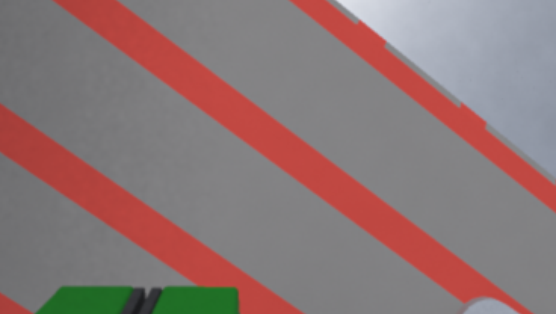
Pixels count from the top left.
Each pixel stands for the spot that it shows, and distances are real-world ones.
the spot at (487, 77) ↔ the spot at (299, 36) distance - 81.3 centimeters
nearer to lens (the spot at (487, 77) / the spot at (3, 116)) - The spot at (3, 116)
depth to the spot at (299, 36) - 14.4 centimeters
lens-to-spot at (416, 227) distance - 14.7 centimeters
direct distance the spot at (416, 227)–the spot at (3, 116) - 8.5 centimeters
